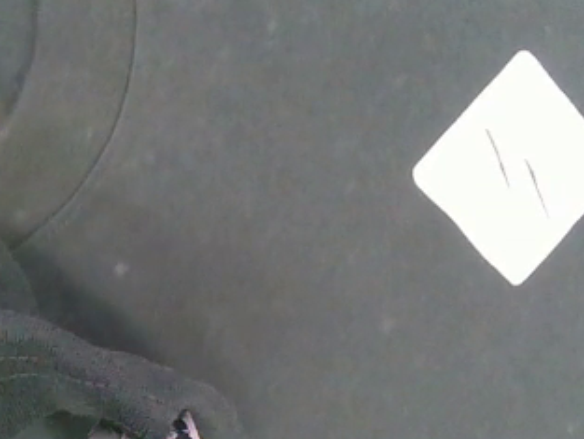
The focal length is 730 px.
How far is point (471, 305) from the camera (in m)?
0.223
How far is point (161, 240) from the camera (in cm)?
20.6
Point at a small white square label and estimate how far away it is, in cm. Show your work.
Location: (519, 169)
Edge pixels: (462, 231), (576, 106)
Apparent span = √((576 − 462)² + (231 − 106)²) = 169 px
True span ≈ 5.0 cm
Distance from the camera = focal length × true span / apparent span = 730 × 5.0 / 169 = 21.6 cm
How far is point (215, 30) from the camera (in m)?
0.198
